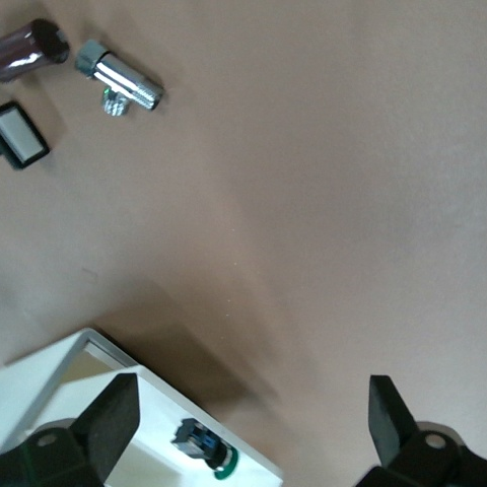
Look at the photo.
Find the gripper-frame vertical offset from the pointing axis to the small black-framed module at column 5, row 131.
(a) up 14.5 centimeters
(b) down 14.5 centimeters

a

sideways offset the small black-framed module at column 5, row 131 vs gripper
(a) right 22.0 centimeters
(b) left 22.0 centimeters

b

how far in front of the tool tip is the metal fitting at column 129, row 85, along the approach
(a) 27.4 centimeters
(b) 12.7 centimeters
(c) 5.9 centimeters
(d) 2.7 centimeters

b

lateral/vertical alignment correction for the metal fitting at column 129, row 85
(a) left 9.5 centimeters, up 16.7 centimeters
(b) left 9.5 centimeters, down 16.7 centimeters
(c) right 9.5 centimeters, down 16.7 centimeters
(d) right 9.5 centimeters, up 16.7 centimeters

a

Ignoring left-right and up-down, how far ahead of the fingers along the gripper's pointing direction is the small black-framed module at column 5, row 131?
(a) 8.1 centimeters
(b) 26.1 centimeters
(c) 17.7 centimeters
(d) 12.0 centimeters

c

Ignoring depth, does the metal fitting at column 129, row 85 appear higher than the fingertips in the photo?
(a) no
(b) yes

b

